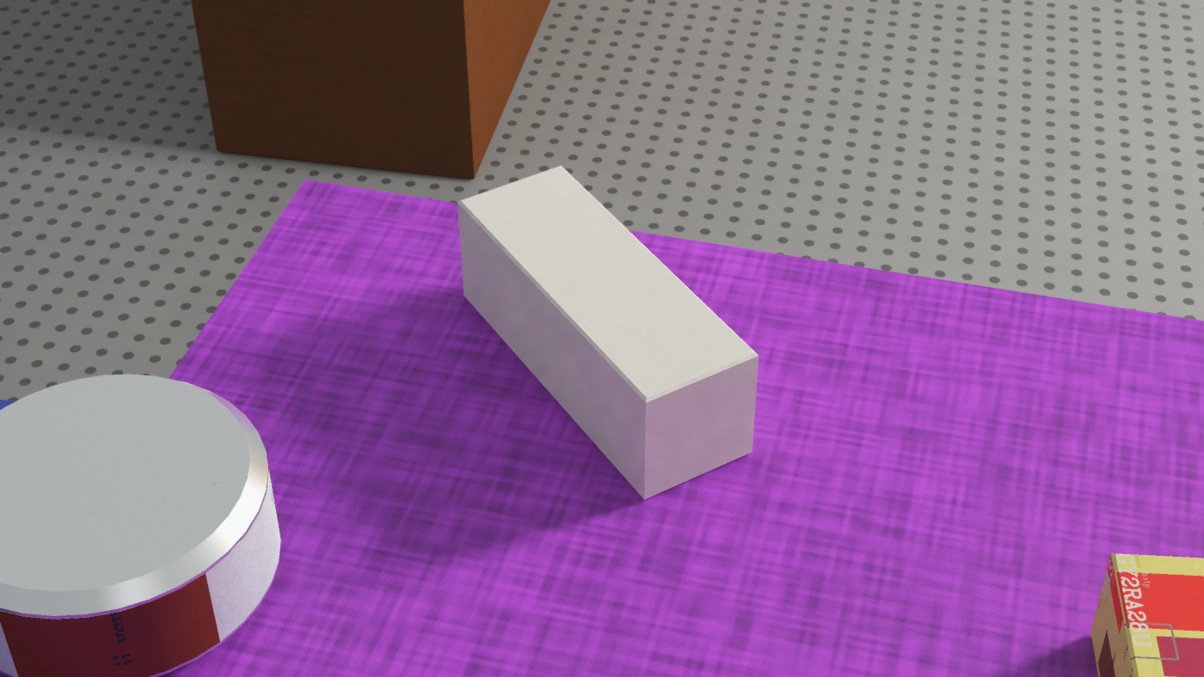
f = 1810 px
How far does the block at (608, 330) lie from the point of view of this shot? 491 millimeters
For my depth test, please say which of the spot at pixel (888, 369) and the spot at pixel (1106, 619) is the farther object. the spot at pixel (888, 369)
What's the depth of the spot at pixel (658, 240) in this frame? 583 millimeters
